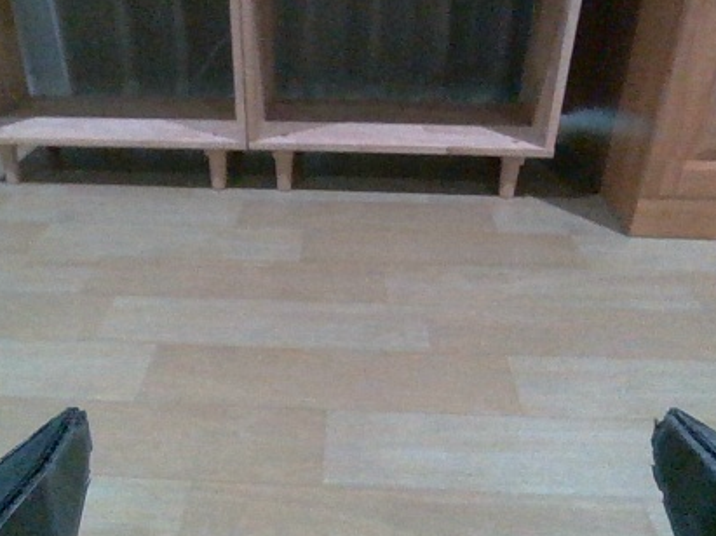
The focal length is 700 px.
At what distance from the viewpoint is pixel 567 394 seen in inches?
35.63

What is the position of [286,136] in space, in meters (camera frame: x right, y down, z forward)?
(-0.150, -0.274, 1.445)

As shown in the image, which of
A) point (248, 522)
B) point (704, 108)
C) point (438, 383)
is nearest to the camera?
point (248, 522)

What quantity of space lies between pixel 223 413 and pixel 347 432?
0.15 meters

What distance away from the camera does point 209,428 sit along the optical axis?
82.3 centimetres

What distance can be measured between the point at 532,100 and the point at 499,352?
2.356 feet

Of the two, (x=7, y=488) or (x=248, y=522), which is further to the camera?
(x=248, y=522)

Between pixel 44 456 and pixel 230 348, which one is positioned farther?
pixel 230 348

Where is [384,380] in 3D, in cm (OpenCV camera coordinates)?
(3.3, 14.8, 91.5)

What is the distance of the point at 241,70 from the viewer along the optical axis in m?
1.31

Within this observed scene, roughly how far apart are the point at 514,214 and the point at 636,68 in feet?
1.10

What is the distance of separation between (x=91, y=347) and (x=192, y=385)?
170 millimetres

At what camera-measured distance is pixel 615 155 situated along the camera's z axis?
1.37 metres

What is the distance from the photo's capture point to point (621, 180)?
1.35m

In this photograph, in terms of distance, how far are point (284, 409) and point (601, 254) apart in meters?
0.64

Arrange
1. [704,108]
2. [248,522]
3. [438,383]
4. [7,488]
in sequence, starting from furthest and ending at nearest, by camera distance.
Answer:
[704,108] → [438,383] → [248,522] → [7,488]

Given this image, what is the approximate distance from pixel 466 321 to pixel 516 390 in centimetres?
15.3

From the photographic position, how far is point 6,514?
7.4 centimetres

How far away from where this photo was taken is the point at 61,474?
8.7 cm

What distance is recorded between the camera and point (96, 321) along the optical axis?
39.02 inches

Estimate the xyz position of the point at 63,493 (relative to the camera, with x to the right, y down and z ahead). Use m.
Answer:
(-0.039, 0.030, 0.088)

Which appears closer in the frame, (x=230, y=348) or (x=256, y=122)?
(x=230, y=348)

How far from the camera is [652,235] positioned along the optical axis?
1.32 meters
